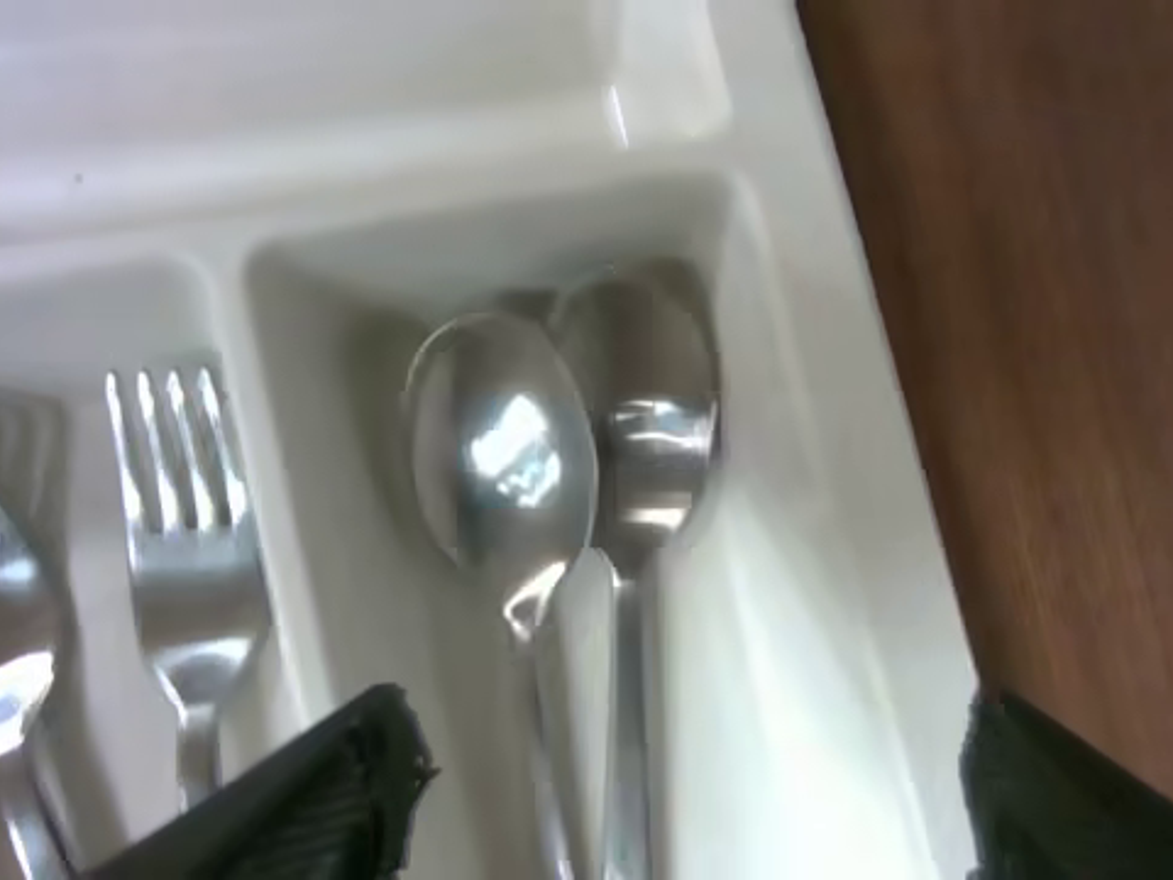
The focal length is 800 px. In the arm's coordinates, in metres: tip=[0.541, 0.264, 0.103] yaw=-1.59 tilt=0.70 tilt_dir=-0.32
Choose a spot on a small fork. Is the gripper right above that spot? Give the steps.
Small fork: at (194, 558)
Going straight down, the gripper lands at: (582, 675)
Error right in the image ≈ -0.086 m
Error up in the image ≈ 0.025 m
Image right, in the arm's axes = (cos(yaw), sin(yaw)) = (cos(-1.59), sin(-1.59)) = (-0.019, -1.000)
Image up, in the arm's axes = (-sin(yaw), cos(yaw)) = (1.000, -0.019)
Move = error right × image right + error up × image up = -0.086 × (-0.019, -1.000) + 0.025 × (1.000, -0.019) = (0.027, 0.086) m
Target = tip + move = (0.541, 0.264) + (0.027, 0.086) = (0.568, 0.350) m
Length of the move = √(0.027² + 0.086²) = 0.090 m
Lined up (within 0.02 m)? 0.090 ≥ 0.02, so no
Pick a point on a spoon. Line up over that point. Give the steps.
Spoon: at (504, 468)
Going straight down, the gripper lands at: (582, 675)
Error right in the image ≈ -0.022 m
Error up in the image ≈ 0.048 m
Image right, in the arm's axes = (cos(yaw), sin(yaw)) = (cos(-1.59), sin(-1.59)) = (-0.019, -1.000)
Image up, in the arm's axes = (-sin(yaw), cos(yaw)) = (1.000, -0.019)
Move = error right × image right + error up × image up = -0.022 × (-0.019, -1.000) + 0.048 × (1.000, -0.019) = (0.048, 0.021) m
Target = tip + move = (0.541, 0.264) + (0.048, 0.021) = (0.589, 0.285) m
Length of the move = √(0.048² + 0.021²) = 0.052 m
Lined up before the move (within 0.02 m)? 0.052 ≥ 0.02, so no
